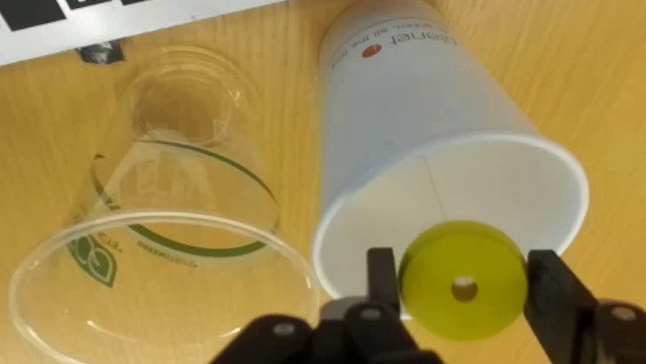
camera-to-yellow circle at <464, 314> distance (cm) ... 15.9
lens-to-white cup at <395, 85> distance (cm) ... 17.9
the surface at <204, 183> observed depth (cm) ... 19.3
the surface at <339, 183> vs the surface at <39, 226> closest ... surface at <339, 183>
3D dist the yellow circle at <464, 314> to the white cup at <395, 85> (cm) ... 7.3
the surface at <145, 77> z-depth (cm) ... 24.5
